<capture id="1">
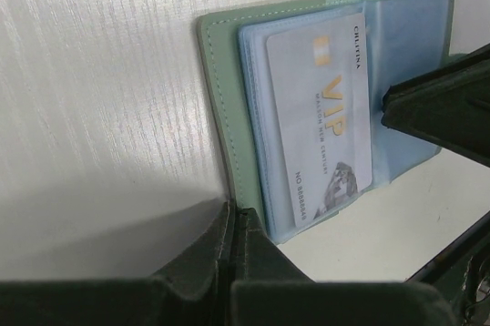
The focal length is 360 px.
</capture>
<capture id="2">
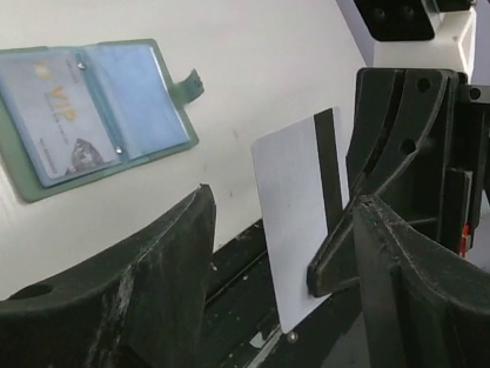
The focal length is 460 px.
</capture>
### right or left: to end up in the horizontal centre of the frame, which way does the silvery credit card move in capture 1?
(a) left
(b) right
(a)

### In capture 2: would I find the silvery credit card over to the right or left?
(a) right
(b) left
(b)

